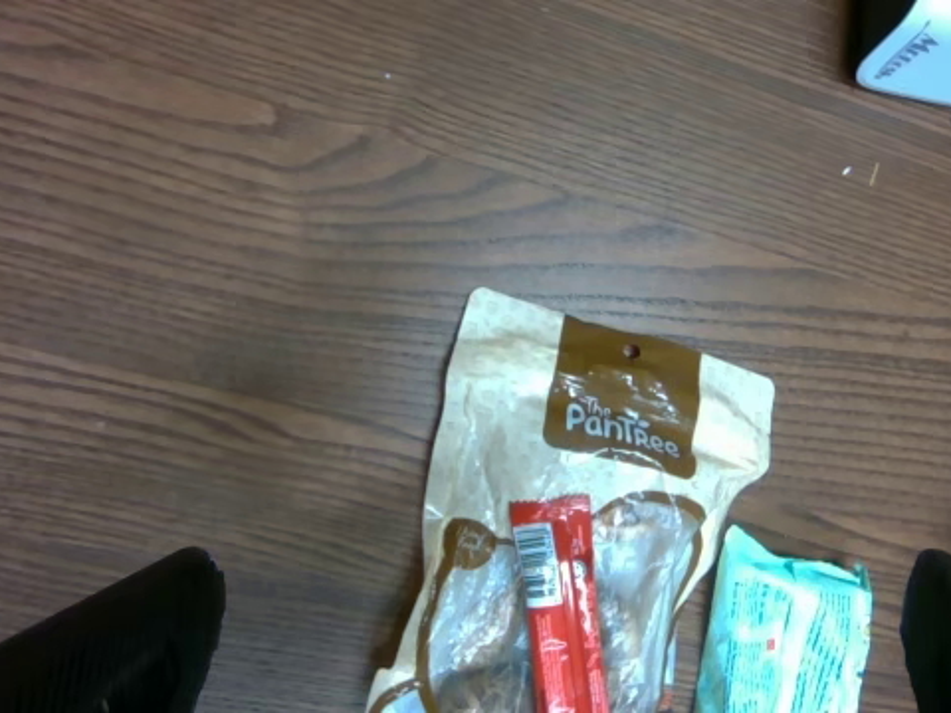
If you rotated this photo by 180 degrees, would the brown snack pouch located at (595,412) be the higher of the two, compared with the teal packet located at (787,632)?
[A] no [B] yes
A
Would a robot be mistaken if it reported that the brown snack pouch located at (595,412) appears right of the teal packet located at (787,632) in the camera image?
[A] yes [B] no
A
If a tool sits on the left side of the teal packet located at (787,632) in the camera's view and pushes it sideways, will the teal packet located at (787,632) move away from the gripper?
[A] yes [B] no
A
